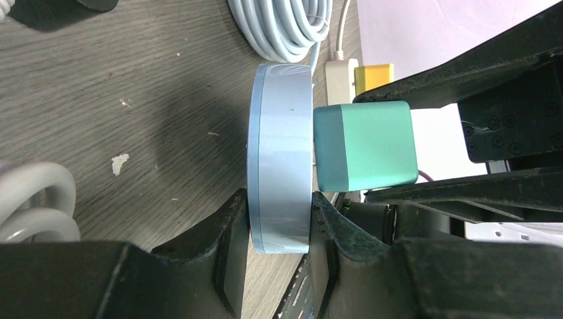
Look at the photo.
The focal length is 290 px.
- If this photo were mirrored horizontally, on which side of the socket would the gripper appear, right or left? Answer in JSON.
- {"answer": "right"}
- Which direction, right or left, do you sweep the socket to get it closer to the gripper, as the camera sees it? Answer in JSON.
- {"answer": "left"}
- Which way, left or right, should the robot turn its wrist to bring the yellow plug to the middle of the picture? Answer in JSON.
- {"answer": "right"}
